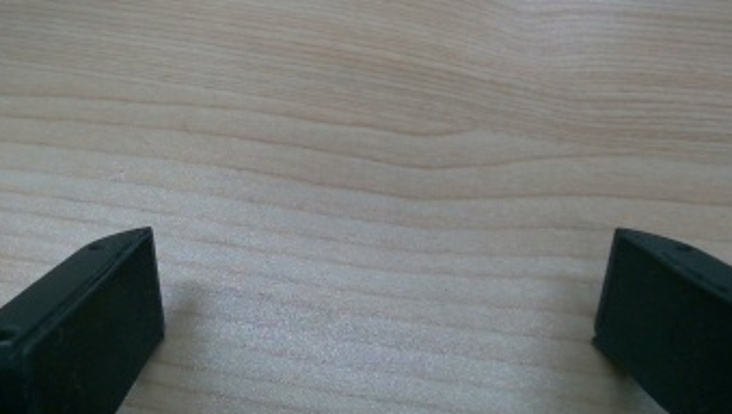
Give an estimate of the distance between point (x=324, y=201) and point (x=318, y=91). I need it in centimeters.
About 3.4 centimetres.
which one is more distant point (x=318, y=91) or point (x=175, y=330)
Point (x=318, y=91).
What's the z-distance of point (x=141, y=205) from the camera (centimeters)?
About 10.7 centimetres.
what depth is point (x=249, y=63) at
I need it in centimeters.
About 12.9 centimetres.
